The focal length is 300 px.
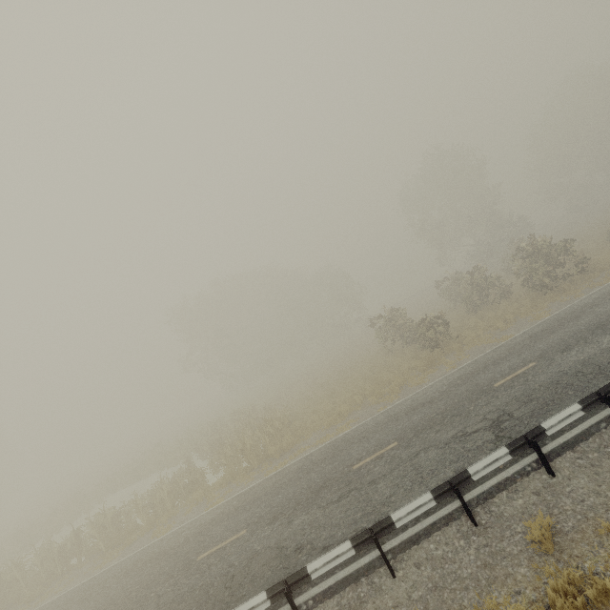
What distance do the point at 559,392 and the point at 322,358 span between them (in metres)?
33.1

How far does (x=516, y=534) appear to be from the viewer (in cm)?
584

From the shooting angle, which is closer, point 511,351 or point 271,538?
point 271,538

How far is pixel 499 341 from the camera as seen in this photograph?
15656mm

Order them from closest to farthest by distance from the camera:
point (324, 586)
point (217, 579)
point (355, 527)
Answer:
point (324, 586)
point (355, 527)
point (217, 579)

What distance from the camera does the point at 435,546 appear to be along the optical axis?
21.1ft

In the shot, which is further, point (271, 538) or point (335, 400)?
point (335, 400)

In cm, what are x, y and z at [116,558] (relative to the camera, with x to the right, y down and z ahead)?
(-863, 1160, 1398)

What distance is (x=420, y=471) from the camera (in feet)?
28.2

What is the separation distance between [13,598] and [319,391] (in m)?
19.4

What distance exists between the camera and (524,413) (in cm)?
876

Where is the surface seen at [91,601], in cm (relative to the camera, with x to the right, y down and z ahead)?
(-759, 1053, 1082)

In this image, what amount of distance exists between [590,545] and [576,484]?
4.66 ft

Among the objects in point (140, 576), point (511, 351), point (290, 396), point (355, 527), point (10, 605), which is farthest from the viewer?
point (290, 396)

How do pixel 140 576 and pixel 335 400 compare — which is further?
pixel 335 400

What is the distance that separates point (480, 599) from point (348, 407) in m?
11.8

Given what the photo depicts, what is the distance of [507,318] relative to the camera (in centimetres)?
1806
